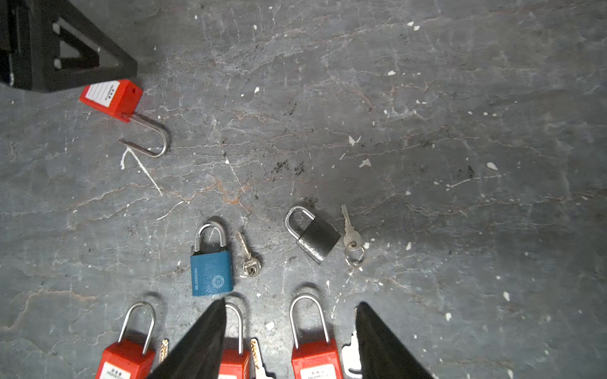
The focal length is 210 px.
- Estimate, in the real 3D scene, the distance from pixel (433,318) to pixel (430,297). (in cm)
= 1.6
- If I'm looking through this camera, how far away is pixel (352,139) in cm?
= 21.0
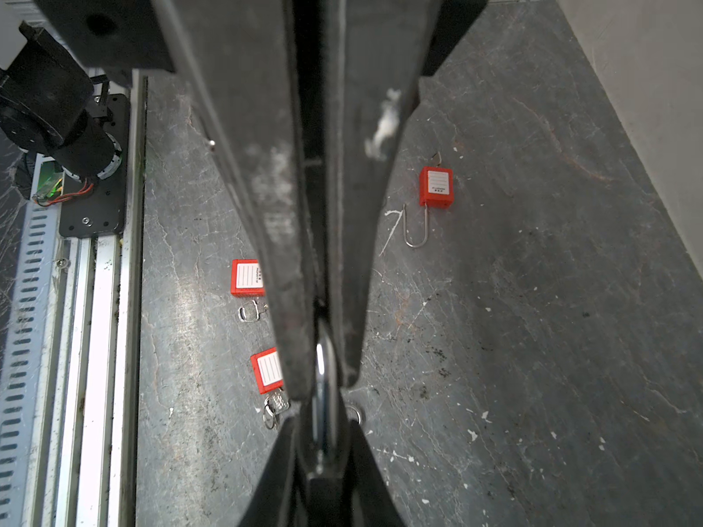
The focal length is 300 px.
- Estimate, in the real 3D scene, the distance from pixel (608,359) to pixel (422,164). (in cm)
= 31.5
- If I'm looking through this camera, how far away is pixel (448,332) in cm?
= 36.4
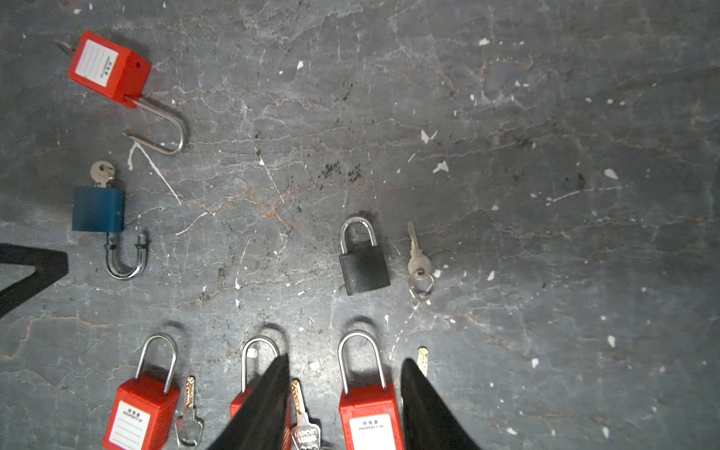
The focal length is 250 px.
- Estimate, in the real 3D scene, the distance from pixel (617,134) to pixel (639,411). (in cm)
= 17.3
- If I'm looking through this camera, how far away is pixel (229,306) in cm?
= 20.3
